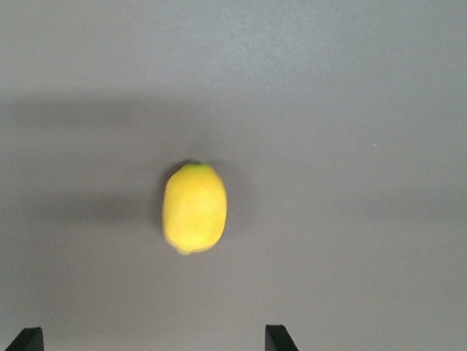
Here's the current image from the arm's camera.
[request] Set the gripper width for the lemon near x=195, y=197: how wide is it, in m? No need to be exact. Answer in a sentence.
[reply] The estimated width of the lemon near x=195, y=197 is 0.06 m.
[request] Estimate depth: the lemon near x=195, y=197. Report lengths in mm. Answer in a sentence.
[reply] From where the picture was taken, the lemon near x=195, y=197 is about 345 mm away.
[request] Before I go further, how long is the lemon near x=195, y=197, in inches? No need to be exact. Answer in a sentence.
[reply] Physically, the lemon near x=195, y=197 is about 3 in in length.
